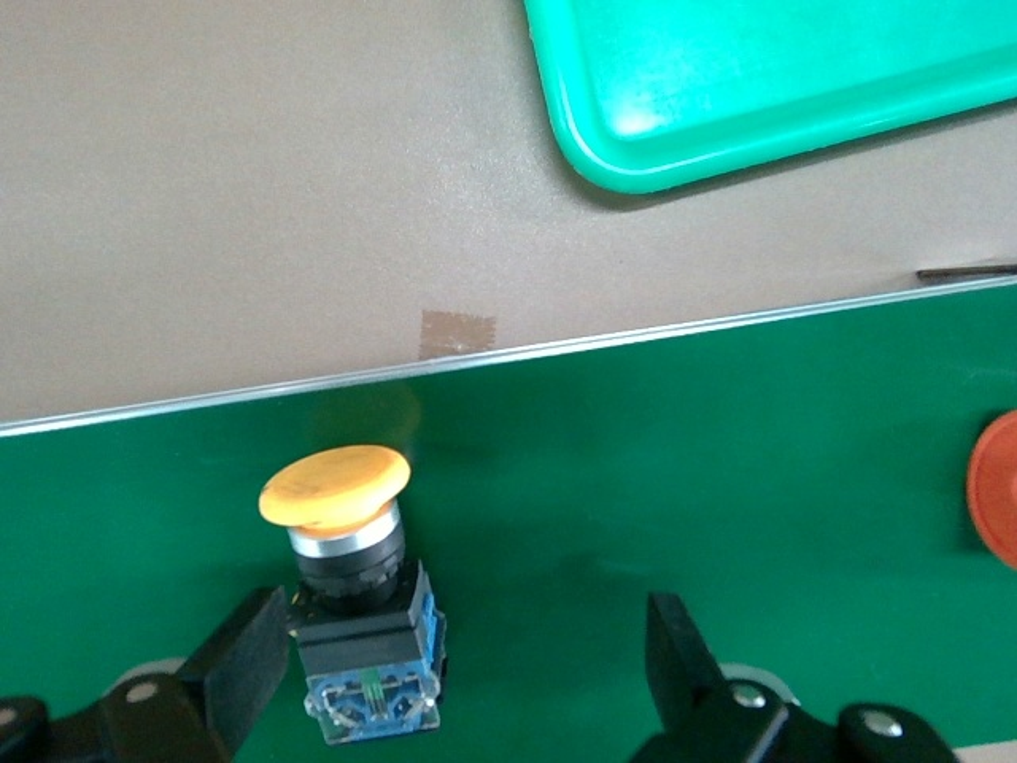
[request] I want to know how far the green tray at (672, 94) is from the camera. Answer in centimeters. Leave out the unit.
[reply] 23.1
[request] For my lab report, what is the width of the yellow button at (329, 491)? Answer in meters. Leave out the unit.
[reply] 0.038
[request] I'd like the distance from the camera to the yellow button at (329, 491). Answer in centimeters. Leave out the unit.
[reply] 15.8
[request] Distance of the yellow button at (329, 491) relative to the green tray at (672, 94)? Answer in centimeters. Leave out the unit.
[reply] 18.9
